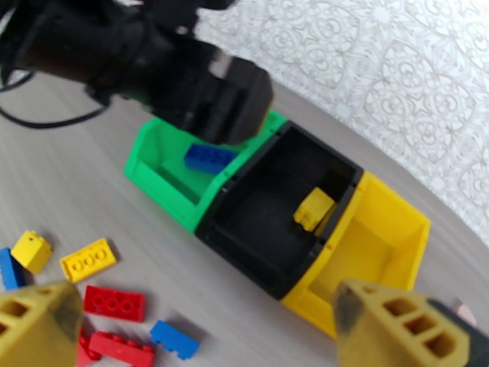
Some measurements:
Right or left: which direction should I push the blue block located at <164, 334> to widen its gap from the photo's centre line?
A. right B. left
B.

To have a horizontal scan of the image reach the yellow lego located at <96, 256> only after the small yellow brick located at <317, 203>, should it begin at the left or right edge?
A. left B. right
B.

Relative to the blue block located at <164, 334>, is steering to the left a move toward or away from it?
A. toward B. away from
A.

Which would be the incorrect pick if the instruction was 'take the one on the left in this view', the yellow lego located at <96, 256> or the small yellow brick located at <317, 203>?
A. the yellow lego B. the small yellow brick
B.

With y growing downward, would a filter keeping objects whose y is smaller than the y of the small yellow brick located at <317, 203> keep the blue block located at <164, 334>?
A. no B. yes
A.

